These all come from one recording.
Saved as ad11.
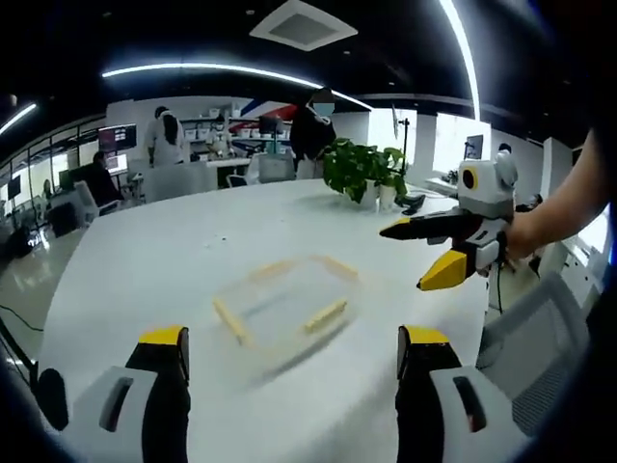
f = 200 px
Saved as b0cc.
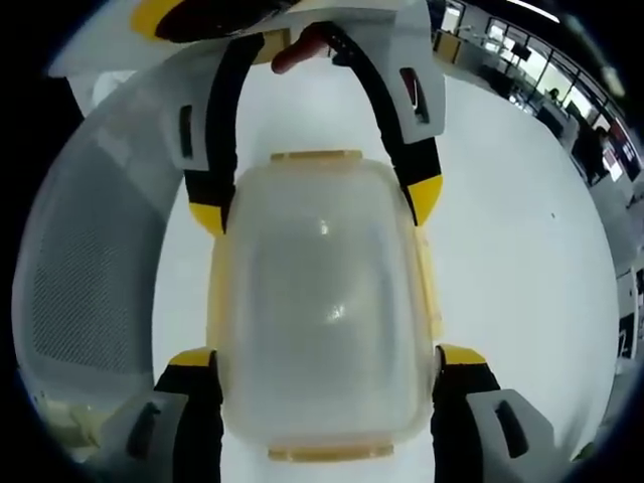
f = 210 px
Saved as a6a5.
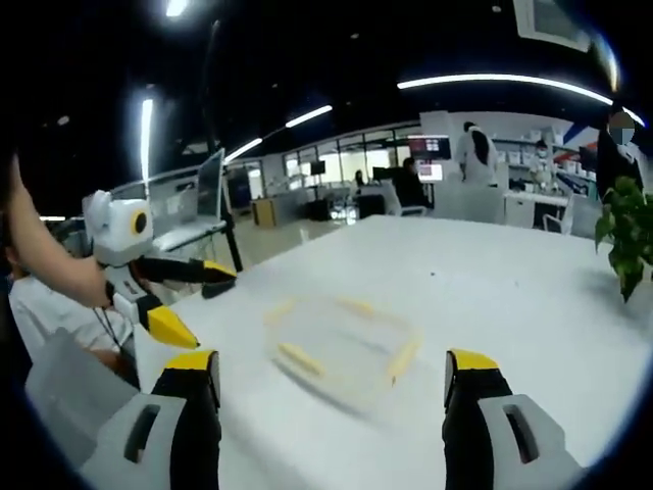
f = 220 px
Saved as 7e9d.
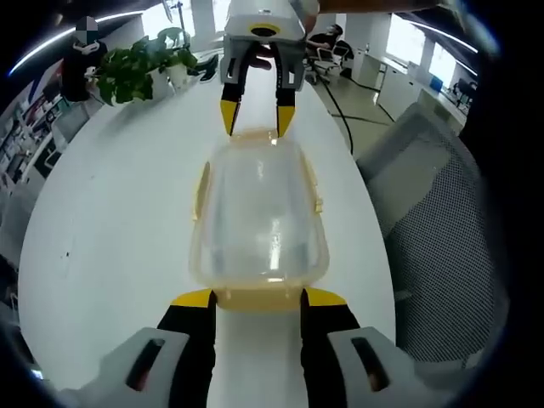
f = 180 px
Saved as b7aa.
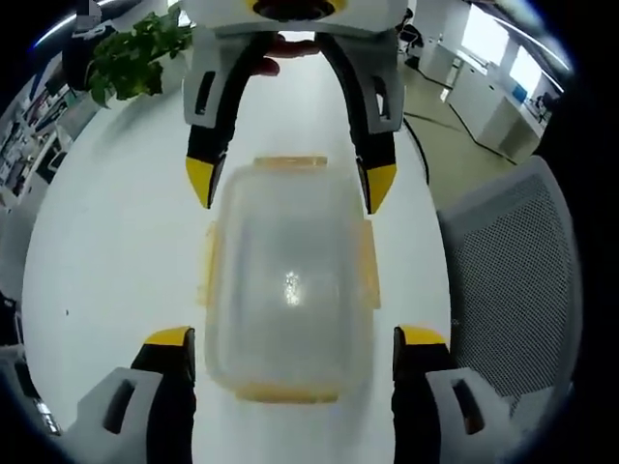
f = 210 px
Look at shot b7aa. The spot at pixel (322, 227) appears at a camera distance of 0.22 m.
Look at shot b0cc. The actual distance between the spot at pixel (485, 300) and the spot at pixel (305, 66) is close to 0.55 m.
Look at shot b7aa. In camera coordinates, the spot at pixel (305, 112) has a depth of 0.30 m.
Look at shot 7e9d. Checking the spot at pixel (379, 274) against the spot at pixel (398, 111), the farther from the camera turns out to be the spot at pixel (398, 111).
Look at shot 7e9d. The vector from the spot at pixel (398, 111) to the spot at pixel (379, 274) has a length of 2.70 m.
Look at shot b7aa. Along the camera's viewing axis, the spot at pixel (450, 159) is 1.40 m out.
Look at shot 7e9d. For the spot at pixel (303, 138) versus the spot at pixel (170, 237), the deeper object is the spot at pixel (303, 138).
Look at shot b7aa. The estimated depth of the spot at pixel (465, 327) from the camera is 0.18 m.
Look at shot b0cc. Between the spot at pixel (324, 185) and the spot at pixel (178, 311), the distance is 0.18 m.
